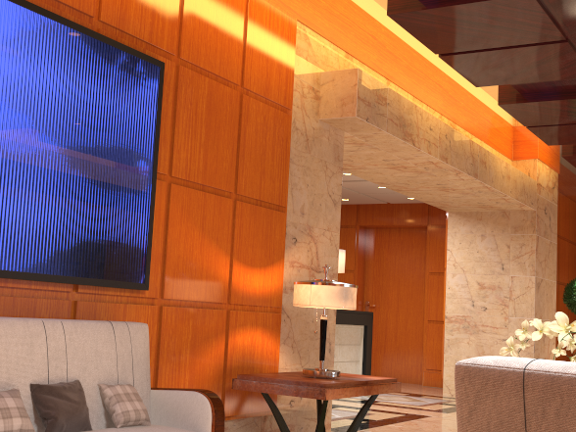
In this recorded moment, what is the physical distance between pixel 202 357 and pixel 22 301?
5.68ft

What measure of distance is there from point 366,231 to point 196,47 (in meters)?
10.2

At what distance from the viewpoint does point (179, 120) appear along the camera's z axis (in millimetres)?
5725

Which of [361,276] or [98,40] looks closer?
[98,40]

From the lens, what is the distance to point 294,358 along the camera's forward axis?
716 centimetres

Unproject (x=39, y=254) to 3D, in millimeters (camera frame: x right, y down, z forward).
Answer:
(-1316, 203, 4531)

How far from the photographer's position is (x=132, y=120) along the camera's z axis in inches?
205

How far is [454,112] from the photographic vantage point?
1068 centimetres

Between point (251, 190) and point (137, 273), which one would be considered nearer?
point (137, 273)

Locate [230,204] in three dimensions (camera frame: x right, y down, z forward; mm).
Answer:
(-415, -85, 6259)

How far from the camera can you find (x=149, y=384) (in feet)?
16.2

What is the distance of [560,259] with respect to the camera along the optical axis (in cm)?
1551

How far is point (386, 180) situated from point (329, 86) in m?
3.32

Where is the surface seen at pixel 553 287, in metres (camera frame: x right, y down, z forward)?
(4.06, 1.09, 13.62)

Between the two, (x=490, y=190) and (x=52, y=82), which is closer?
(x=52, y=82)

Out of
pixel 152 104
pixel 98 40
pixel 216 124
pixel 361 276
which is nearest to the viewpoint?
pixel 98 40

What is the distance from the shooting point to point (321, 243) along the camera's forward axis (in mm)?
7612

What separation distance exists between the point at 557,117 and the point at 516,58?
7.24 feet

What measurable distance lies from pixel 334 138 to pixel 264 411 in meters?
2.57

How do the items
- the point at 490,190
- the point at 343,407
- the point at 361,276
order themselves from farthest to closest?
the point at 361,276, the point at 490,190, the point at 343,407

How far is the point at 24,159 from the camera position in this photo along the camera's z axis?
14.6 feet

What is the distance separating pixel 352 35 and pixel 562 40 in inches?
78.3

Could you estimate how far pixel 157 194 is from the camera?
5.51m
